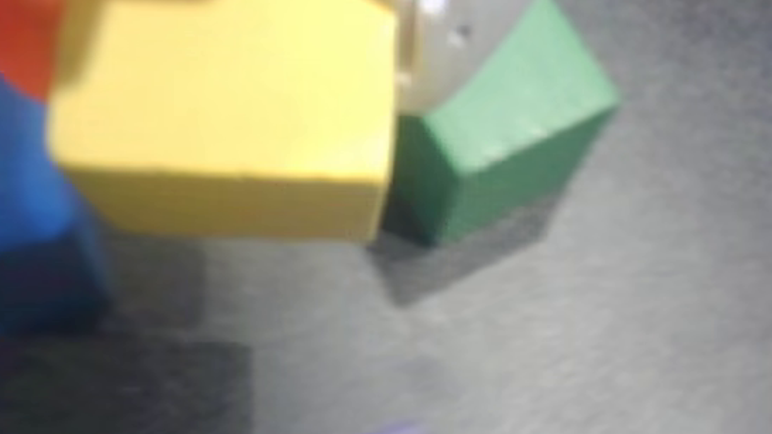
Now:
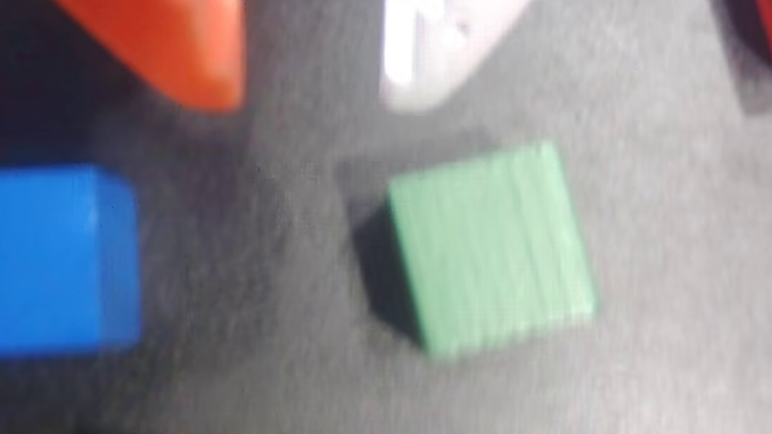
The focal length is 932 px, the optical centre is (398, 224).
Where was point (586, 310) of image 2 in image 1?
[606, 96]
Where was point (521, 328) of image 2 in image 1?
[546, 128]
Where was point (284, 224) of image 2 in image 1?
hidden
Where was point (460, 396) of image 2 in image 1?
[487, 286]
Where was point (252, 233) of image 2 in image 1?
hidden
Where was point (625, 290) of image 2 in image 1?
[621, 148]
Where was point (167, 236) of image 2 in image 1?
hidden
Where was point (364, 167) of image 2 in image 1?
hidden
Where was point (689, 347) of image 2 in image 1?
[703, 188]
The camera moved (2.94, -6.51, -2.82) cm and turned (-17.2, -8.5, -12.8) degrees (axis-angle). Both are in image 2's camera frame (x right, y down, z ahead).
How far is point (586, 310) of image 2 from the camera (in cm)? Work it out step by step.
In image 1: (606, 96)
Lens distortion: small
Corrected for the turn = (606, 96) rotated by (17.2, 8.5, 12.8) degrees = (844, -148)
Disparity in y = -148 - 310 = -458 px
Pixels from centre = -148 - 224 = -372 px
Depth = (focal length * move down - pixels from centre * move ahead) / disparity = (932 * (-6.51) - (-372) * (-2.82)) / (-458) = (-6067.32 - 1049.04) / (-458) = -7116.36 / (-458) = 15.5 cm
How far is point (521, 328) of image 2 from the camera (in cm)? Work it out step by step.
In image 1: (546, 128)
Lens distortion: small
Corrected for the turn = (546, 128) rotated by (17.2, 8.5, 12.8) degrees = (763, -123)
Disparity in y = -123 - 328 = -451 px
Pixels from centre = -123 - 224 = -347 px
Depth = (focal length * move down - pixels from centre * move ahead) / disparity = (932 * (-6.51) - (-347) * (-2.82)) / (-451) = (-6067.32 - 978.54) / (-451) = -7045.86 / (-451) = 15.6 cm
